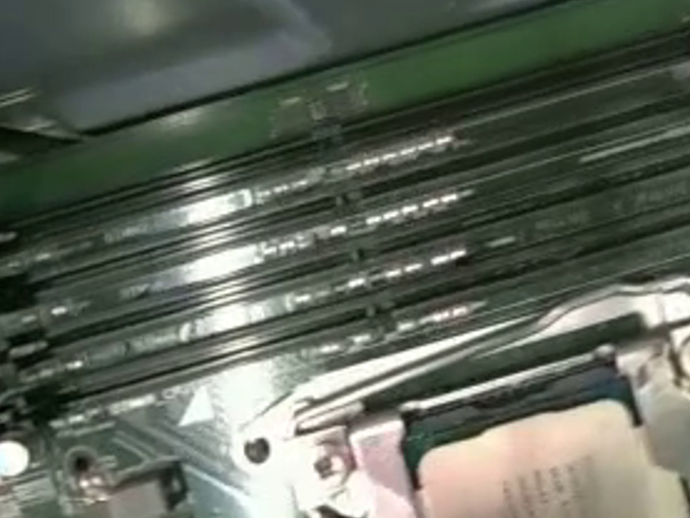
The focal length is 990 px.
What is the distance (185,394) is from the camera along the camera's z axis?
0.625ft

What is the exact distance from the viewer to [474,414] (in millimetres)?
177

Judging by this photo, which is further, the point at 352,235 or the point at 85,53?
the point at 352,235

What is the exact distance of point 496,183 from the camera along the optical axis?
7.00 inches

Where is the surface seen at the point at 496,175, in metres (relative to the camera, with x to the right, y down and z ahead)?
(0.028, -0.015, 0.178)

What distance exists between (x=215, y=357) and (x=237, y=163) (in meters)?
0.036

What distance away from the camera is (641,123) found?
0.566 feet

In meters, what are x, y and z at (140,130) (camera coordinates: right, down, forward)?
(-0.037, -0.024, 0.188)

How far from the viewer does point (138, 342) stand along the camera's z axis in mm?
190

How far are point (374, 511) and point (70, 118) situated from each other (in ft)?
0.294

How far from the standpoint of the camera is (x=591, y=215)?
0.176 meters

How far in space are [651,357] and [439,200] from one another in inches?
1.87

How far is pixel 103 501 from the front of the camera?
0.194 m

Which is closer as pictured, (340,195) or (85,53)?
(85,53)

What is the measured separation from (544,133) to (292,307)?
56 millimetres

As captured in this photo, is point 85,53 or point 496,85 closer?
point 85,53

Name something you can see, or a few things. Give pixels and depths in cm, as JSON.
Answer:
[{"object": "socket", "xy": [541, 461], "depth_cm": 17.4}]

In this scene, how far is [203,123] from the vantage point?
0.186 m
